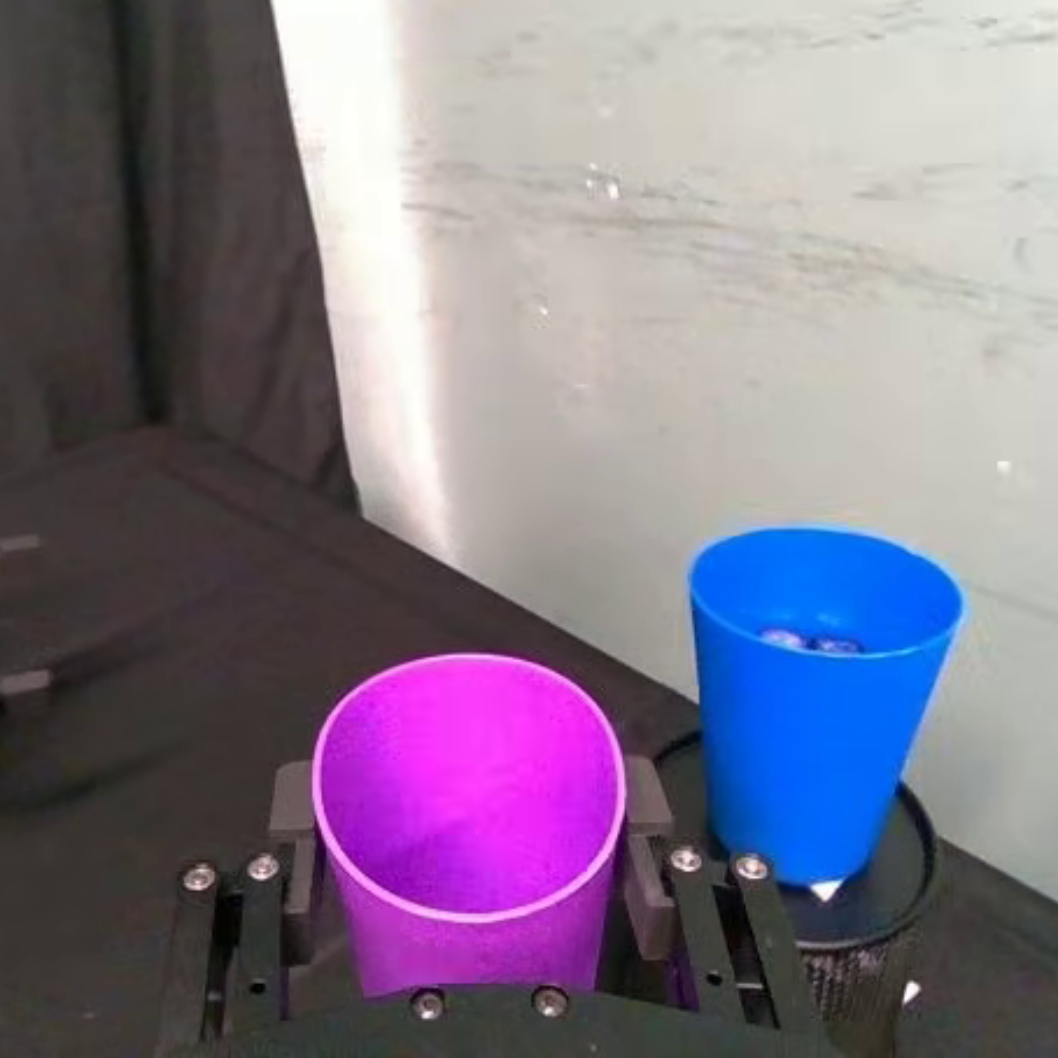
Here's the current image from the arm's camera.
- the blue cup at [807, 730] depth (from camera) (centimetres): 22
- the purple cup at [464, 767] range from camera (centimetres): 18
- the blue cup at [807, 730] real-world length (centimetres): 9
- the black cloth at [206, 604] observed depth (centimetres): 59
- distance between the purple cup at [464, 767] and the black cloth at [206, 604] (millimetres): 434
